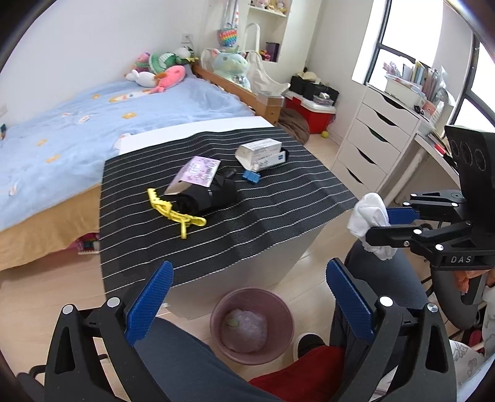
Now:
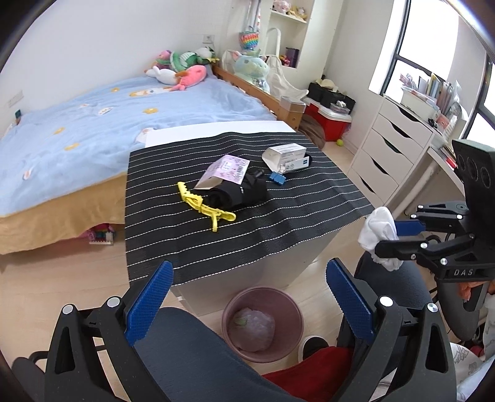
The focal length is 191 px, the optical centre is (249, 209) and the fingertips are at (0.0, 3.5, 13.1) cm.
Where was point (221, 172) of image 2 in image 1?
[189, 175]
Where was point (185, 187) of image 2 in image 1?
[154, 194]
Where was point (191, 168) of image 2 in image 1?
[163, 172]
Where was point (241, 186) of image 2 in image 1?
[209, 188]
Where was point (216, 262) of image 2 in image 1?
[186, 271]
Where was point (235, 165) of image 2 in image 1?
[204, 167]
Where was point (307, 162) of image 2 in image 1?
[283, 158]
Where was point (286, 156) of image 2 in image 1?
[259, 152]
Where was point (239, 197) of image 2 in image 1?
[207, 200]
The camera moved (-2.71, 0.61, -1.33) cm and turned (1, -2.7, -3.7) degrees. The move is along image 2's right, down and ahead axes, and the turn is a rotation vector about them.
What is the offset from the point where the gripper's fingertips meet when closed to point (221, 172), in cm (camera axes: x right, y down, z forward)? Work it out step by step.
In image 1: (189, 175)
Lens distortion: too large to triangulate
Depth ≈ 26.8 cm
Right of the camera ≈ -4.0 cm
Down from the camera ≈ -5.4 cm
From the fingertips = (right, down, depth) - fingertips = (-4.0, -5.4, 26.8) - (0.0, 3.5, 13.1) = (-4.0, -8.9, 13.7) cm
If I closed now, would that point be between the fingertips? no
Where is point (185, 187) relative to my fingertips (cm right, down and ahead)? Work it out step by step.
In image 1: (154, 194)
Lens distortion: too large to triangulate
Depth ≈ 27.0 cm
Right of the camera ≈ -9.6 cm
Down from the camera ≈ -3.2 cm
From the fingertips = (right, down, depth) - fingertips = (-9.6, -3.2, 27.0) - (0.0, 3.5, 13.1) = (-9.6, -6.7, 13.9) cm
If I closed now, would that point be between the fingertips? no
